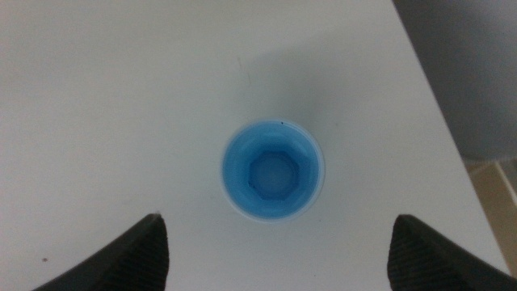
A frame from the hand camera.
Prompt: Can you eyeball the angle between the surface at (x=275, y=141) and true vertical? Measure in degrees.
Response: 6 deg

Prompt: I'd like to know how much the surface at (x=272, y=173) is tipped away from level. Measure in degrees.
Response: 4 deg

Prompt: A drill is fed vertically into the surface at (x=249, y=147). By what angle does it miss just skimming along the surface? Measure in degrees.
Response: 6 deg

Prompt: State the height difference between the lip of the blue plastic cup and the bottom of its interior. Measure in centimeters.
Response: 8.0 cm

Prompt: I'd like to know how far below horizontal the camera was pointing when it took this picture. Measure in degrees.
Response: 80 deg

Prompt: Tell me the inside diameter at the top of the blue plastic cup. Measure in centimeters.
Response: 6.3 cm

